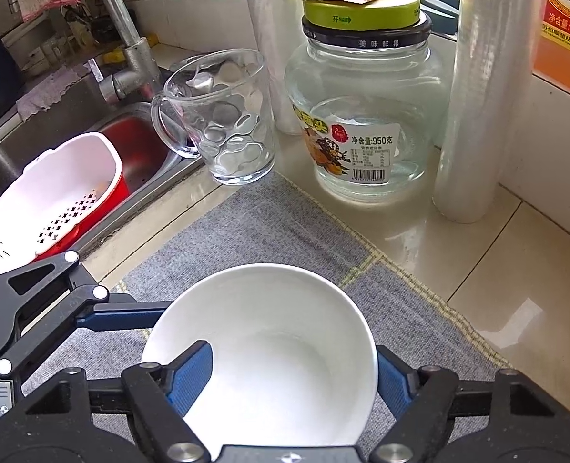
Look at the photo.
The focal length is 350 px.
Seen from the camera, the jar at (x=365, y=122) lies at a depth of 20.2 centimeters.
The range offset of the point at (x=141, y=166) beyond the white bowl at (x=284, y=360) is 22.2 centimeters.
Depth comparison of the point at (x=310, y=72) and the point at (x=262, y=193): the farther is the point at (x=262, y=193).
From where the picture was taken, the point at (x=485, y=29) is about 13.8 centimeters away.
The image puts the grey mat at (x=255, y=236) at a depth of 25.9 centimeters.
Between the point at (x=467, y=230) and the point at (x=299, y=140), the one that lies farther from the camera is the point at (x=299, y=140).
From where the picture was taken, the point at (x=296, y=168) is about 30.0 centimeters away.
